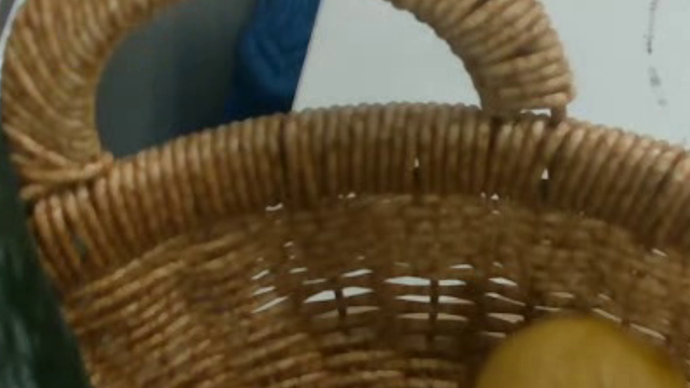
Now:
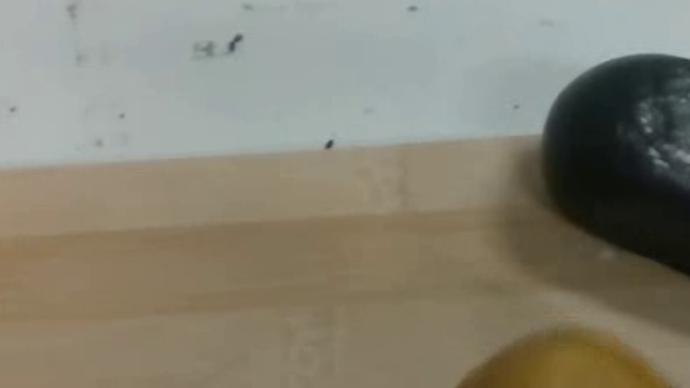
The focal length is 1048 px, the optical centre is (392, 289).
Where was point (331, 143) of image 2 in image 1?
out of view
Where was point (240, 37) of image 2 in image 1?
out of view
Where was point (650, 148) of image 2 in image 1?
out of view
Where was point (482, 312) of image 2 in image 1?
out of view
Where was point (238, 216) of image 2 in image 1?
out of view
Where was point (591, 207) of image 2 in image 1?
out of view
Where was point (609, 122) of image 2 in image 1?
out of view
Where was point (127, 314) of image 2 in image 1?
out of view
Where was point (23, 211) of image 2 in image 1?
out of view
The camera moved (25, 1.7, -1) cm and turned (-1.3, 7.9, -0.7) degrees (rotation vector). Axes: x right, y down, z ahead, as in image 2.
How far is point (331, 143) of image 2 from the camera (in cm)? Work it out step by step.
Match in image 1: out of view, so can't triangulate
Depth by eye ≈ 29.6 cm
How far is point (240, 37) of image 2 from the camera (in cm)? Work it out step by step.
Match in image 1: out of view, so can't triangulate
Depth by eye ≈ 31.0 cm
